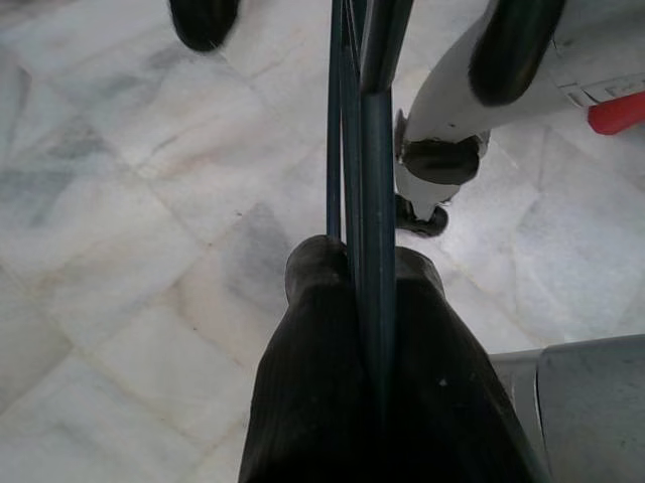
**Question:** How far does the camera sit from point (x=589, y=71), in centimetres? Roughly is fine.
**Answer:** 26 cm

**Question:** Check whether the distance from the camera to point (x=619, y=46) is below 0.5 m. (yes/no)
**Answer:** yes

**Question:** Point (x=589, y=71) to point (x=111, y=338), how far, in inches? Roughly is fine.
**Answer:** 30 in

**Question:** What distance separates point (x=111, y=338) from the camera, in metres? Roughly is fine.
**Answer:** 0.72 m

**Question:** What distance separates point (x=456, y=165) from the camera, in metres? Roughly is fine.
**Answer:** 0.43 m

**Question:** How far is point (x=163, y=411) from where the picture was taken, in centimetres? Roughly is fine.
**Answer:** 71 cm

